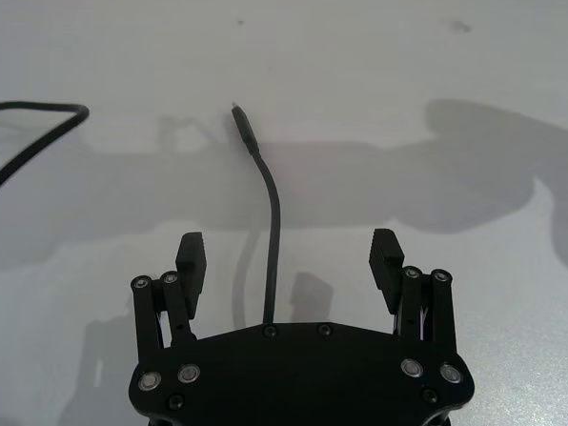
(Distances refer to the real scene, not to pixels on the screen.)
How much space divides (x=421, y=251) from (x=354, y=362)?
0.462ft

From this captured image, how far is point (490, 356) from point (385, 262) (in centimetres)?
9.3

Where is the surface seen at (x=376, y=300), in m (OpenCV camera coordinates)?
(0.053, 0.050, 0.214)

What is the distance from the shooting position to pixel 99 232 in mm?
243

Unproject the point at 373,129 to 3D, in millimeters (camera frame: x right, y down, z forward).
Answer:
(67, -63, 286)

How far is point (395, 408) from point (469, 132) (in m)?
0.251

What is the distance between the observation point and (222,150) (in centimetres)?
27.3

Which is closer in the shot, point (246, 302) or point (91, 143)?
point (246, 302)

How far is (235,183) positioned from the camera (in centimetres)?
25.8

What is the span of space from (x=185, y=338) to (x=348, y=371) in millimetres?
58

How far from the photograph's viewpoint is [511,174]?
0.267 meters

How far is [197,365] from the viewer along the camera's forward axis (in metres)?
0.105

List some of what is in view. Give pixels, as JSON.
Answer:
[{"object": "data cable", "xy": [274, 214]}]

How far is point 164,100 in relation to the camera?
298mm

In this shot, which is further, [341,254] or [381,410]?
[341,254]

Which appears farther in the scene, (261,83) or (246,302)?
(261,83)

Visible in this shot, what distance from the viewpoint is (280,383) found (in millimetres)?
100

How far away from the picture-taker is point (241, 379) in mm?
101
